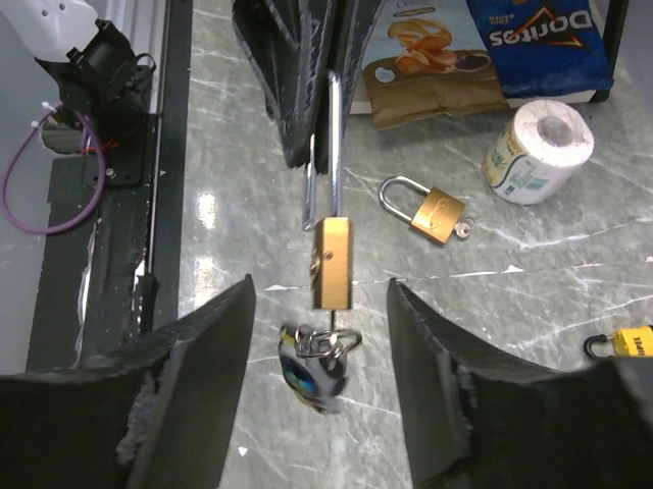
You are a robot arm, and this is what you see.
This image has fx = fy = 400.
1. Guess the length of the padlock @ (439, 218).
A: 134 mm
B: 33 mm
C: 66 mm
A
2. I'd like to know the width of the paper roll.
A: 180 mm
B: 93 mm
B
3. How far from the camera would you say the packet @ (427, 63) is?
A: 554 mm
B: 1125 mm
A
